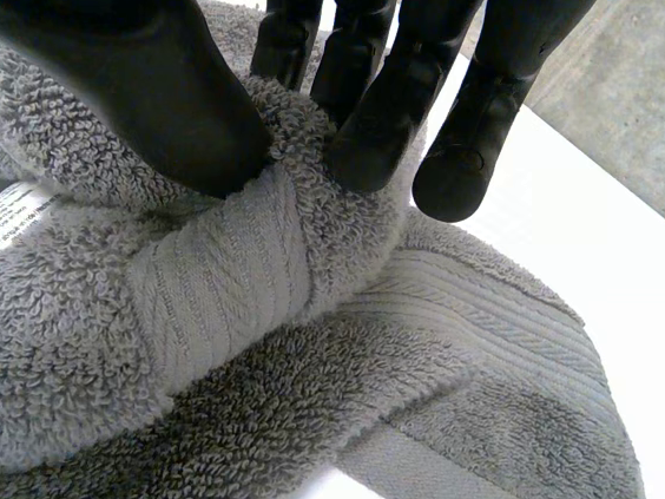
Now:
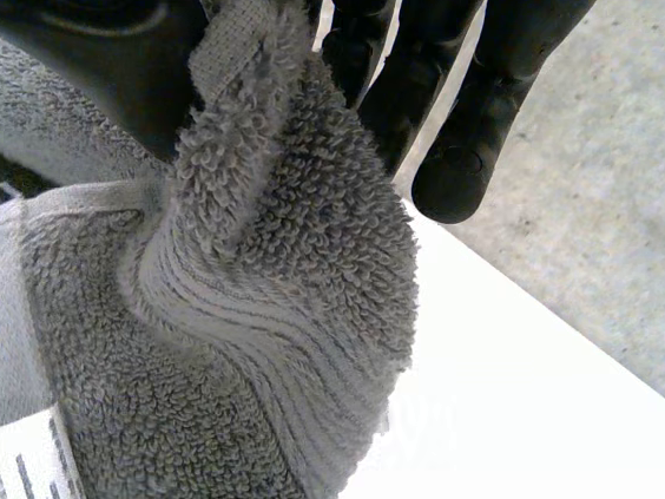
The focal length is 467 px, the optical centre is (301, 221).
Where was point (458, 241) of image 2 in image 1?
[618, 182]
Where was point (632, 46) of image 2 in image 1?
out of view
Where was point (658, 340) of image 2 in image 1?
out of view
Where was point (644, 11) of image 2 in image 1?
out of view
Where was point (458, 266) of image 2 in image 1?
[616, 209]
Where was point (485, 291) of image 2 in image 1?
[648, 241]
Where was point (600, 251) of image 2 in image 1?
out of view
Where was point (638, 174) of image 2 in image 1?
out of view
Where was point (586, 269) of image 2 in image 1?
out of view
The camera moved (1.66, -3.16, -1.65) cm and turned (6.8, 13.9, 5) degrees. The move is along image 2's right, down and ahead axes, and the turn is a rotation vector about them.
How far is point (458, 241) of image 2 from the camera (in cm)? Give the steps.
Same point in image 1: (618, 182)
Lens distortion: small
Corrected for the turn = (618, 182) rotated by (-6.8, -13.9, -5) degrees = (471, 219)
Parallax in y = 219 - 241 = -22 px
Pixels from centre = 219 - 221 = -2 px
Depth = (focal length · move down - pixels from centre · move ahead) / parallax = (467 · (-3.16) - (-2) · (-1.65)) / (-22) = (-1475.72 - 3.3) / (-22) = -1479.02 / (-22) = 67.2 cm
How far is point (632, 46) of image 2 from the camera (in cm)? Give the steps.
Same point in image 1: out of view, so can't triangulate
Depth by eye ≈ 54.7 cm
